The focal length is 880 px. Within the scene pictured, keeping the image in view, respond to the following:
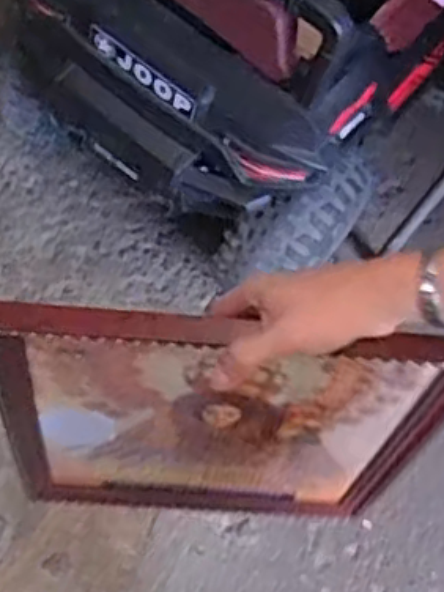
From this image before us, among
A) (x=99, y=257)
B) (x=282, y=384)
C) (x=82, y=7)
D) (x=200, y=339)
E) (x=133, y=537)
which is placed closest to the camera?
(x=200, y=339)

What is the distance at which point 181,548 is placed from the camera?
1364 mm

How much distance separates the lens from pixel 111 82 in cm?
123.2

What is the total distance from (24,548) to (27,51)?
29.22 inches

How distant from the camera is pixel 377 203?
1724mm

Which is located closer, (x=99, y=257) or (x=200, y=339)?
(x=200, y=339)

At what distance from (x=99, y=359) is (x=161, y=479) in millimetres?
279

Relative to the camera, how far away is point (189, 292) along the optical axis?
5.191 ft

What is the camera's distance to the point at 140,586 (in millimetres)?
1329

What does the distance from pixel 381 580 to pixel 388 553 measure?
4.5 cm

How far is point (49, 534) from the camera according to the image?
52.50 inches

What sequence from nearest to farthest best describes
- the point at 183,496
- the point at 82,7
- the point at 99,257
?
the point at 183,496 → the point at 82,7 → the point at 99,257

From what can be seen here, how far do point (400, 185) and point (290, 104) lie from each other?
0.680 meters

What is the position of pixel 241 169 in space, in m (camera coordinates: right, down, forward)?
(0.026, -0.173, 1.199)

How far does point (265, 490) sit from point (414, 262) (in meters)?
0.400

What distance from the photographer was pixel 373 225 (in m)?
1.730

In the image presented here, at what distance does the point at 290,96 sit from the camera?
115.3 centimetres

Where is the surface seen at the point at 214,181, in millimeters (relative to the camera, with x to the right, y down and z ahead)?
(-10, -159, 1227)

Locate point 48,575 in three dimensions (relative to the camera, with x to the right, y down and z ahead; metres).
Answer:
(-0.259, 0.416, 1.313)

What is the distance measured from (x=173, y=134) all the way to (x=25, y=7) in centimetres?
29.2

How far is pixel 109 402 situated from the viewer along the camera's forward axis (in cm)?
69.2

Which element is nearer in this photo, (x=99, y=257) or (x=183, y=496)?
(x=183, y=496)

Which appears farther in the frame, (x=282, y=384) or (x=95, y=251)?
(x=95, y=251)
